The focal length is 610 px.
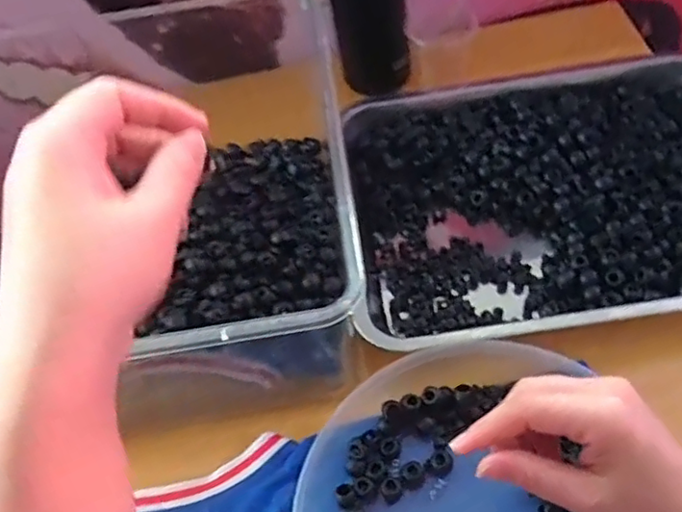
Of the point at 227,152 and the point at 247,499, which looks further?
the point at 227,152

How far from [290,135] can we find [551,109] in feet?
0.780

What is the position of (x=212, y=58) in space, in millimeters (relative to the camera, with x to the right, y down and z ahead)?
(-129, -199, 701)

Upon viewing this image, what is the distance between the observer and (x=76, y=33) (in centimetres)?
67.7

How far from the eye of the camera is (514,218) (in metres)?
0.520

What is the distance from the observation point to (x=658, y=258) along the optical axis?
0.442m

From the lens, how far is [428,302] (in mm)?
475

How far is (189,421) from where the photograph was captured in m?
0.457

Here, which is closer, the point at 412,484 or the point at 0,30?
the point at 412,484

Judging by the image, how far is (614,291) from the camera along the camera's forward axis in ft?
1.416

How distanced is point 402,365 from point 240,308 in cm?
12.0

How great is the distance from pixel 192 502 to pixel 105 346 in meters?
0.217

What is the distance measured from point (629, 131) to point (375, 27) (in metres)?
0.262

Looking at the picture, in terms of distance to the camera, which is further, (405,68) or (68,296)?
(405,68)

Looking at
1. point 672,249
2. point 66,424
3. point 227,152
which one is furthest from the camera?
point 227,152

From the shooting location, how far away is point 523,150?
526mm

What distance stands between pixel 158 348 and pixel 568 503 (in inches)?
8.50

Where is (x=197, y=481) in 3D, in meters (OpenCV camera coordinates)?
(-0.096, 0.155, 0.409)

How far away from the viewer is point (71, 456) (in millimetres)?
207

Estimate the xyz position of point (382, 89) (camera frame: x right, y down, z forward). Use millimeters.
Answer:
(47, -165, 666)

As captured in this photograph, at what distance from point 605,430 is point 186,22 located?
0.589 meters

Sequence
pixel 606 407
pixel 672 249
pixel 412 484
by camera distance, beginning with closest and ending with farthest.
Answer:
1. pixel 606 407
2. pixel 412 484
3. pixel 672 249

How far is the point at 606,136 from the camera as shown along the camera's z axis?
20.74 inches
